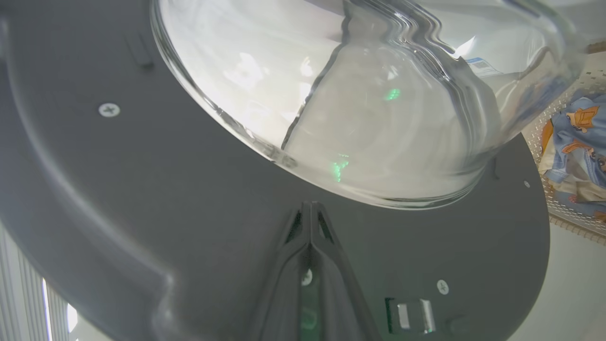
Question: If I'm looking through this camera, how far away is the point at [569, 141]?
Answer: ~325 mm

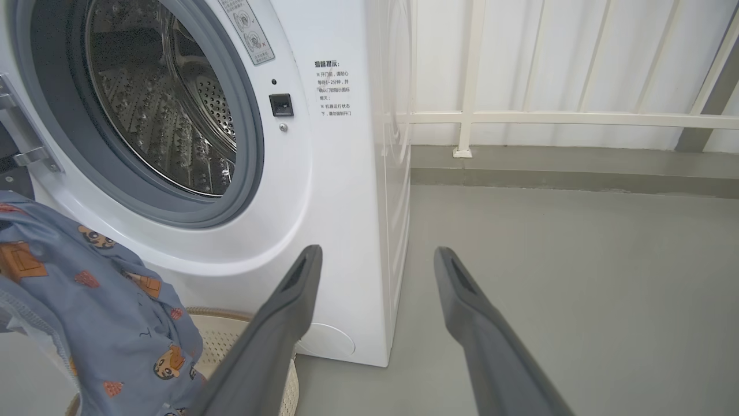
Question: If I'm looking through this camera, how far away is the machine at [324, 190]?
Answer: ~305 mm

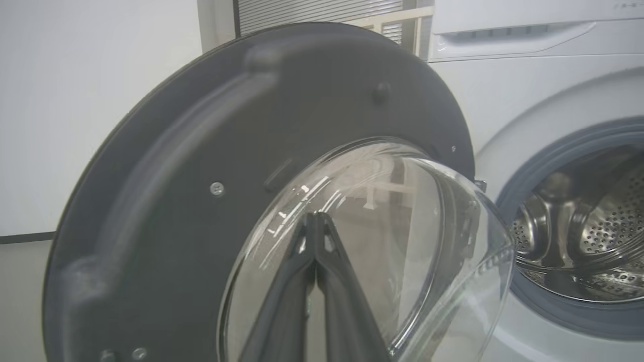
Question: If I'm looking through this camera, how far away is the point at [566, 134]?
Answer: ~313 mm

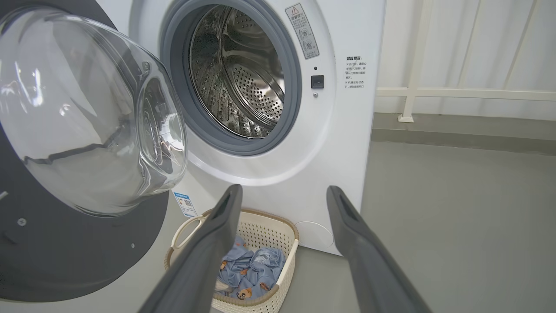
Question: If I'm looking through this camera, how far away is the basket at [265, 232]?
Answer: ~572 mm

